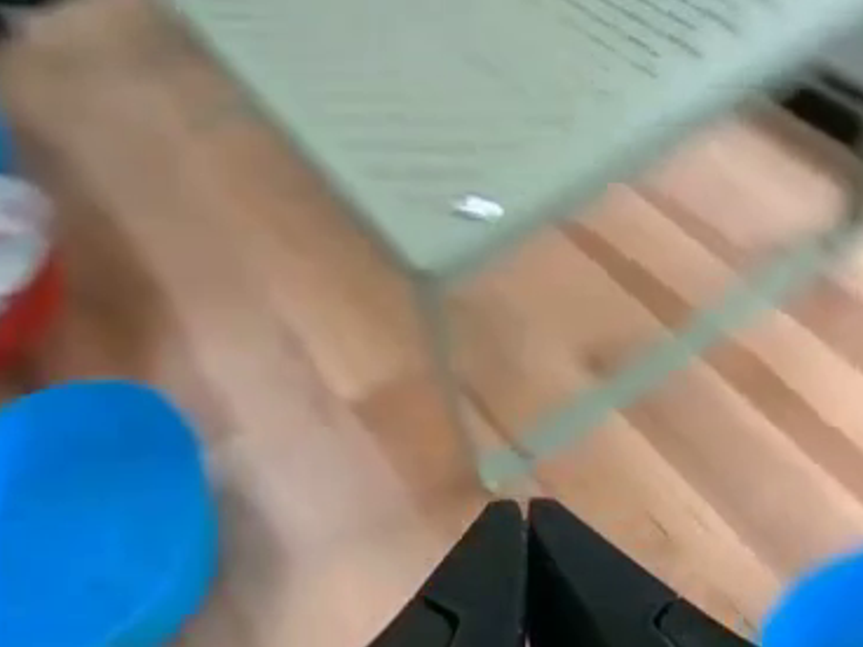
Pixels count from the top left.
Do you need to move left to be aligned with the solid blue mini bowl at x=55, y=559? Yep
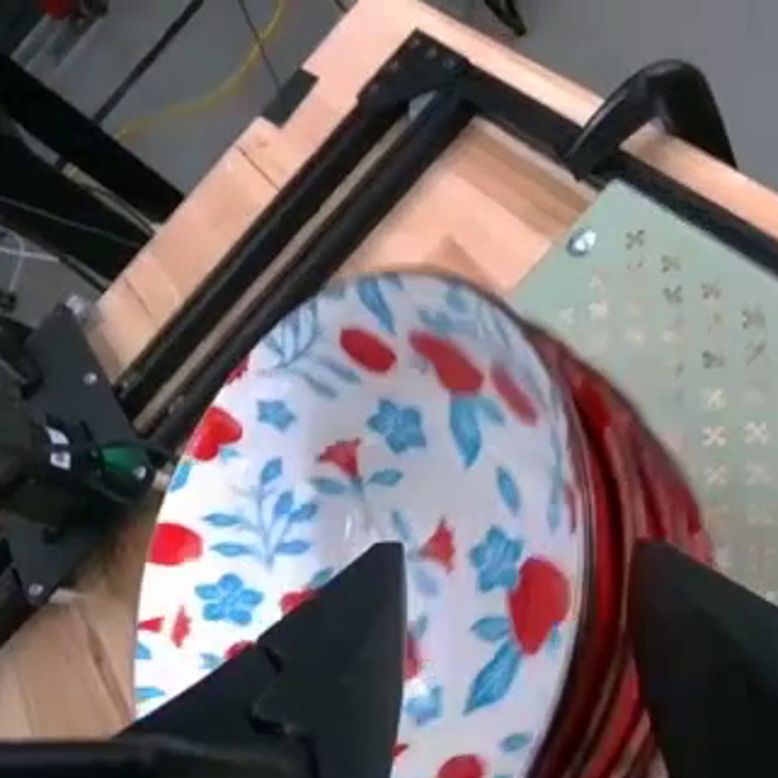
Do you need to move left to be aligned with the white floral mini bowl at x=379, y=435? Yep
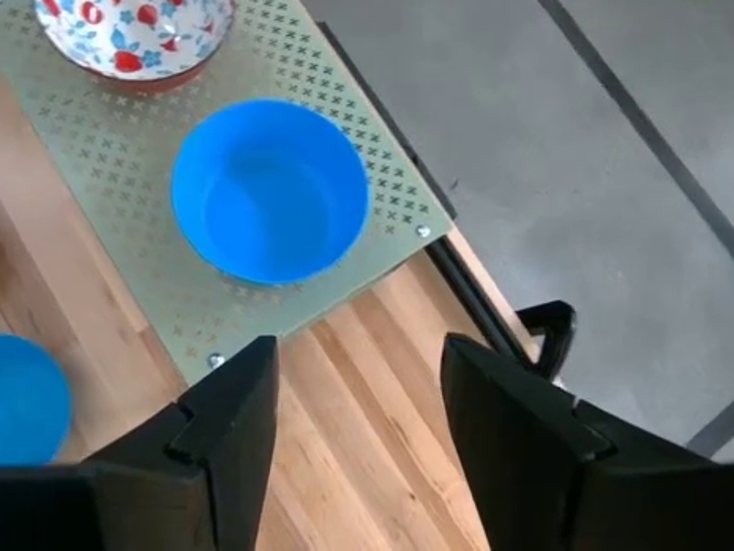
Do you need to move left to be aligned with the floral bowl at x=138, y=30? Yep
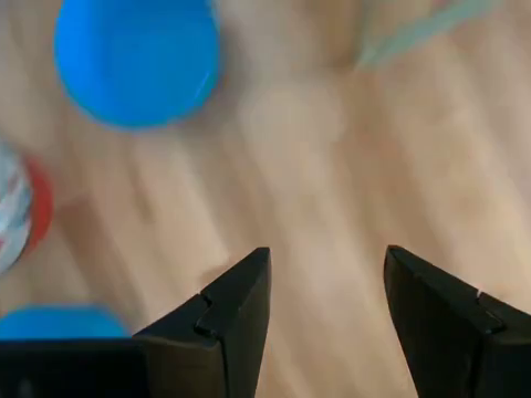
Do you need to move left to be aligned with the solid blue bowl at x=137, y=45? Yep
